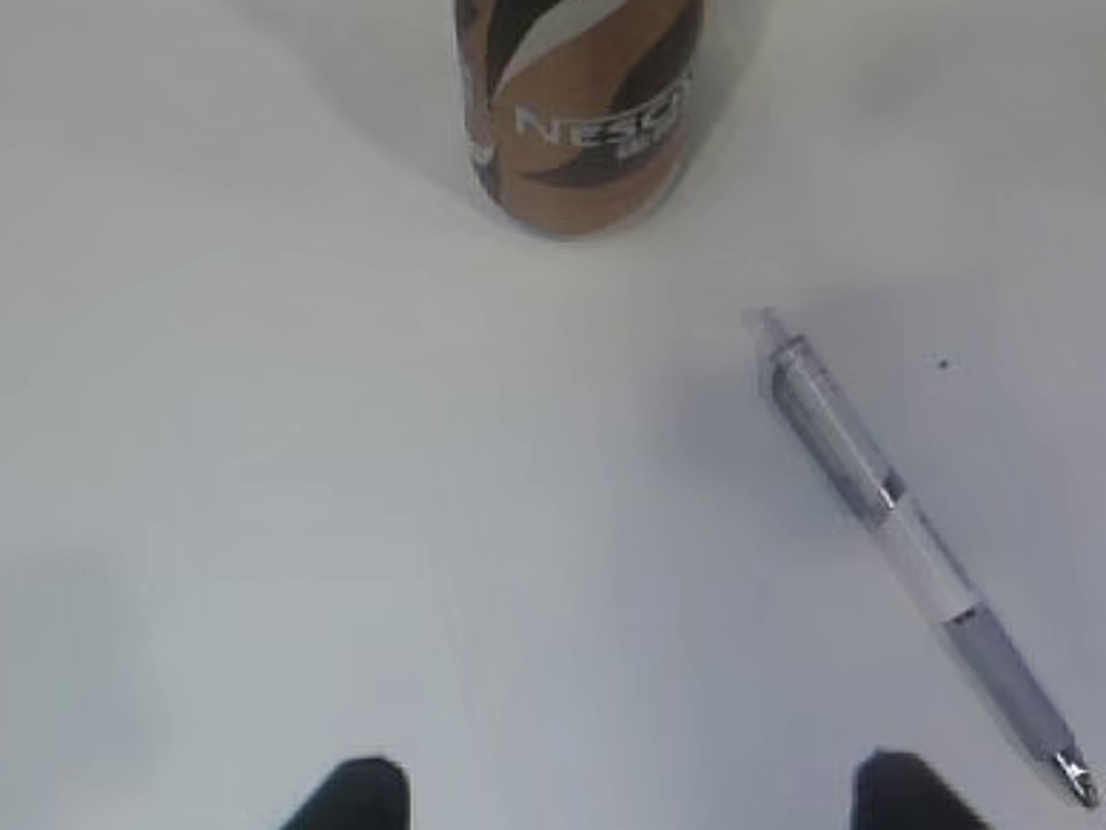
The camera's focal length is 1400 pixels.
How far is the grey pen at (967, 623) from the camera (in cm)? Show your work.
True size: about 14.5 cm
Edges: (764, 333), (1094, 805)
Size in pixels = sqrt((1094 - 764)^2 + (805 - 333)^2) = 576 px
Depth = focal length * true size / size in pixels = 1400 * 14.5 / 576 = 35.2 cm
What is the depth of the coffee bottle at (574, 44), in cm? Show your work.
True size: about 5.4 cm
Edges: (457, 44), (699, 44)
Size in pixels = 699 - 457 = 242 px
Depth = focal length * true size / size in pixels = 1400 * 5.4 / 242 = 31.2 cm
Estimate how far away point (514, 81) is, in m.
0.309
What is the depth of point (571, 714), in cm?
34.7
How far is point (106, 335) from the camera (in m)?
0.369
